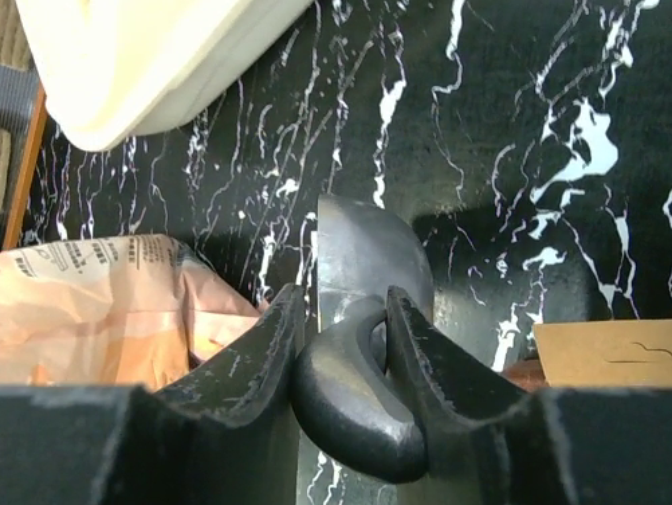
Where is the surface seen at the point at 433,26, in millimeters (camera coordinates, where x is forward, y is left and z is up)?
(311, -59, 137)

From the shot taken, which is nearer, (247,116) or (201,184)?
(247,116)

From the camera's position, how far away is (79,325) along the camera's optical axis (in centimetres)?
34.2

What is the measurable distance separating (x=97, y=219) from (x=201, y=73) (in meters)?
0.260

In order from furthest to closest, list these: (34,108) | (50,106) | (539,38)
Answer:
(34,108)
(50,106)
(539,38)

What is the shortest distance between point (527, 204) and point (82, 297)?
0.927ft

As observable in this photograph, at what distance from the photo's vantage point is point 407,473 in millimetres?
86

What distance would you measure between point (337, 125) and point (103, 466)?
34.0 centimetres

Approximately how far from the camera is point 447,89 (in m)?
0.308

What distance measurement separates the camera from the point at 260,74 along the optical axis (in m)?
0.400

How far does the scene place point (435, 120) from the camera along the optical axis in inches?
12.39

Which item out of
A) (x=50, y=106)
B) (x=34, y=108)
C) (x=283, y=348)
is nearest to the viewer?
(x=283, y=348)

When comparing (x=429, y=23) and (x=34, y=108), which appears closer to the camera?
(x=429, y=23)

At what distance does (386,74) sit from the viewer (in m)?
0.333

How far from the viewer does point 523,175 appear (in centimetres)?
28.5

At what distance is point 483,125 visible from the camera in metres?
0.297

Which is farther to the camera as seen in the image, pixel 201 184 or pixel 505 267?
pixel 201 184

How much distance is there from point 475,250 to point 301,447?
0.669 feet

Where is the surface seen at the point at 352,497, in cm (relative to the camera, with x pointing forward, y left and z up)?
(37.2, -1.1, -17.1)

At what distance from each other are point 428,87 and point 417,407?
0.894 ft

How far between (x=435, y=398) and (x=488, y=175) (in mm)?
242

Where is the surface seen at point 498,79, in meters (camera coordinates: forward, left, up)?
(0.289, -0.092, 0.097)

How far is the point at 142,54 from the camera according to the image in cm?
32.4
